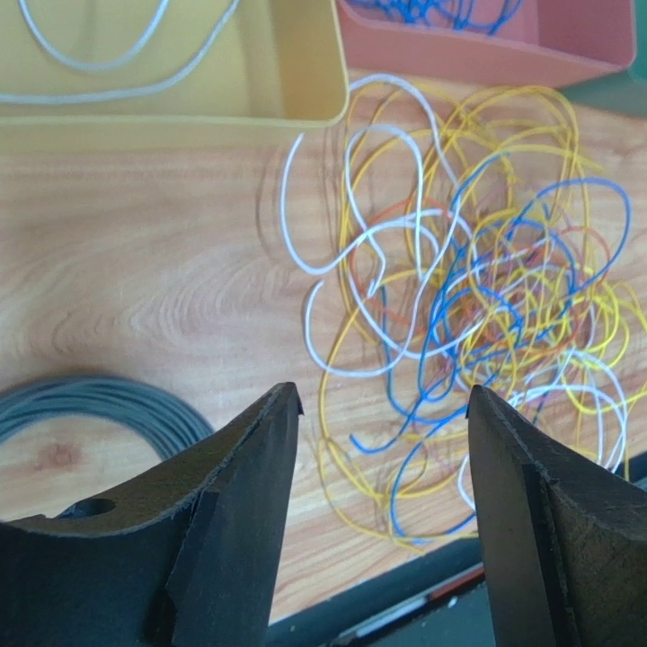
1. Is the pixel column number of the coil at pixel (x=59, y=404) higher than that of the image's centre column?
No
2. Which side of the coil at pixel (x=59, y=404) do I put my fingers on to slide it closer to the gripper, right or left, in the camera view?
Left
